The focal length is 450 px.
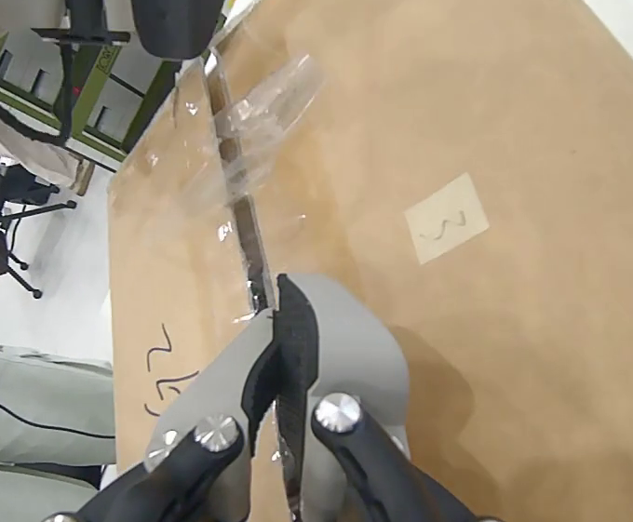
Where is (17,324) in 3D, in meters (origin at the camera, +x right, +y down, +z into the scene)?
(-1.884, 0.385, 2.598)

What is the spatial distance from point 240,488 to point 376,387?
0.034 m

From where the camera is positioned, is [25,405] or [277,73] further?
[25,405]

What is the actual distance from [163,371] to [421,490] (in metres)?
0.152

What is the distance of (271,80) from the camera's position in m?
0.193

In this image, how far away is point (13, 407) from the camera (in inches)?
24.43

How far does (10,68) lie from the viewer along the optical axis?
1.479 meters

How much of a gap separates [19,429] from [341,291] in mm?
735

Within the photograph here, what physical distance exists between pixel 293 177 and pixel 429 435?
0.335 ft

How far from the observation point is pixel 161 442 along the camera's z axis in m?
0.080

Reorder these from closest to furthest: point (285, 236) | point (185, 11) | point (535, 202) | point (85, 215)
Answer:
point (535, 202) → point (285, 236) → point (185, 11) → point (85, 215)

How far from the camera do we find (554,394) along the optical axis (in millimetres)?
94

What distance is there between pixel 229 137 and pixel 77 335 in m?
2.223

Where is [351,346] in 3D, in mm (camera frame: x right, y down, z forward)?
(6, 18, 93)

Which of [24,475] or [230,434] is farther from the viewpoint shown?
[24,475]

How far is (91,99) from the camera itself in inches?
60.23

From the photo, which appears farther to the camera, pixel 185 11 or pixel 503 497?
pixel 185 11

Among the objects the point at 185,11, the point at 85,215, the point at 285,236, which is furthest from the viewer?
the point at 85,215

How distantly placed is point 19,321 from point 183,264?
3.023m

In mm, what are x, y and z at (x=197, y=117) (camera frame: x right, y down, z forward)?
(-61, -71, 226)

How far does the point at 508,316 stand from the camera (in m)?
0.105

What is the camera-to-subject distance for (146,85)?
176.9 cm

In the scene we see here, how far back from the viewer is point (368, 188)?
0.472ft
